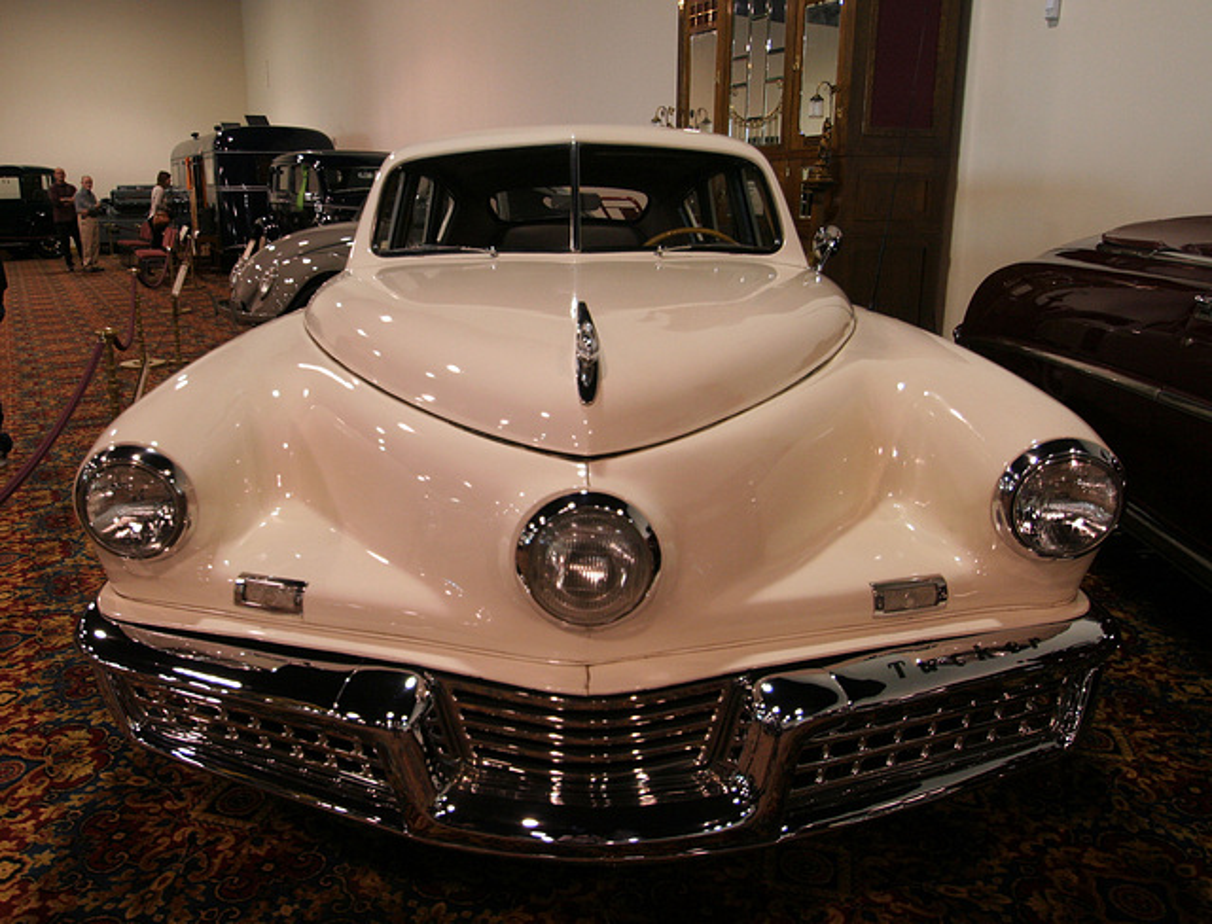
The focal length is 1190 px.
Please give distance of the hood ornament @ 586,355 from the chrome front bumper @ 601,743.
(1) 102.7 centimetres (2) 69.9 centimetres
(2)
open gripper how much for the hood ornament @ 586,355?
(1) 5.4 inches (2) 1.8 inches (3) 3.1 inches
(2)
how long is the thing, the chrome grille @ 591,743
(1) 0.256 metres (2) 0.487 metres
(2)
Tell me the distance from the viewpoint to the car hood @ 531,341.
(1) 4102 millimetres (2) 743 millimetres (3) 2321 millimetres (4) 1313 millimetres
(3)
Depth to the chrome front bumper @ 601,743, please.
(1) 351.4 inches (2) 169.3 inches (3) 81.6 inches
(3)
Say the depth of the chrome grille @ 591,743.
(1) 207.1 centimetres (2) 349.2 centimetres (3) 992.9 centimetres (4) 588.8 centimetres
(1)
